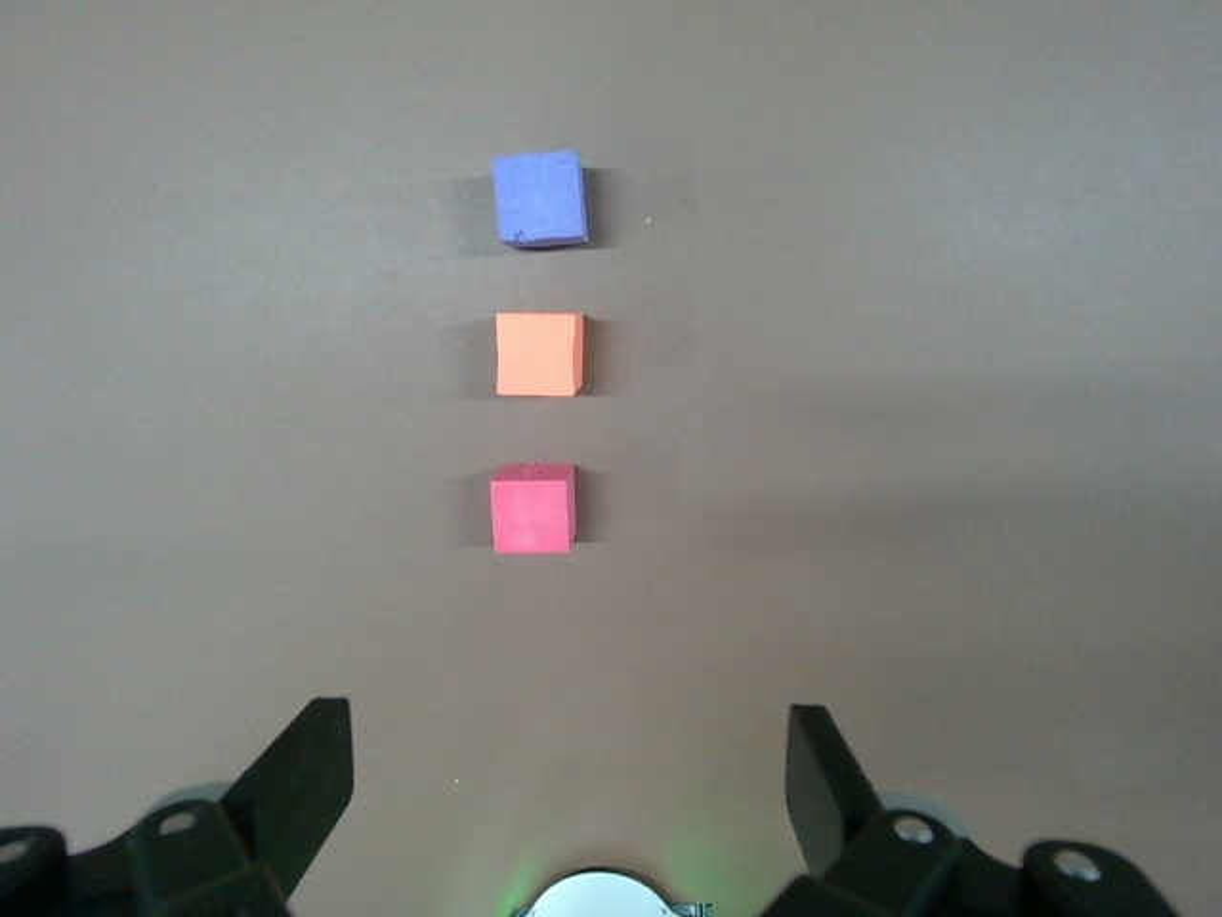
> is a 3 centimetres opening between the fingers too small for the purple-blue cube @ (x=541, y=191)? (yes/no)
yes
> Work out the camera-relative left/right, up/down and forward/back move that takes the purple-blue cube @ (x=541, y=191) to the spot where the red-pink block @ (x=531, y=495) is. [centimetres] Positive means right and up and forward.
[-1.2, -21.9, 4.5]
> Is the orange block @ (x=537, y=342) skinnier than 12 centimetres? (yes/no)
yes
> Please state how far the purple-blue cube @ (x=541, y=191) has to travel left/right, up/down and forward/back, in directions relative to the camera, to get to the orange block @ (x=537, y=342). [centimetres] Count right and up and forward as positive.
[-0.4, -10.6, 1.5]
